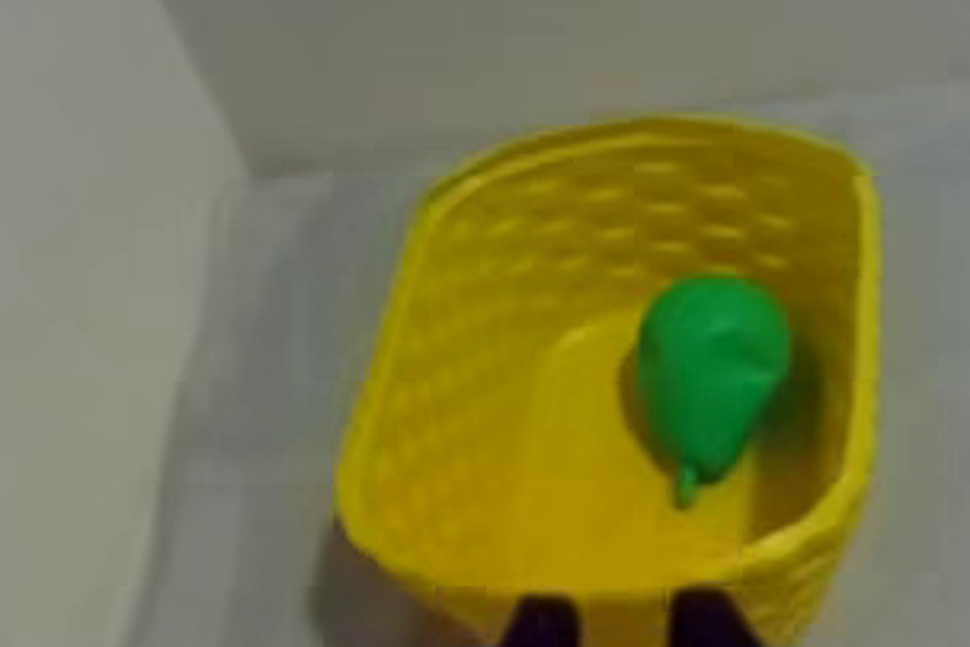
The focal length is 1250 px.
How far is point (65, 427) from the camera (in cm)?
55.3
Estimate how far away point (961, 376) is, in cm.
55.6
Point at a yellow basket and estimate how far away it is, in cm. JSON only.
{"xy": [472, 408], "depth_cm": 55.3}
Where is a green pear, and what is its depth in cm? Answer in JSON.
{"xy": [709, 369], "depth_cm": 53.3}
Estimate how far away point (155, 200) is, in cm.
65.4
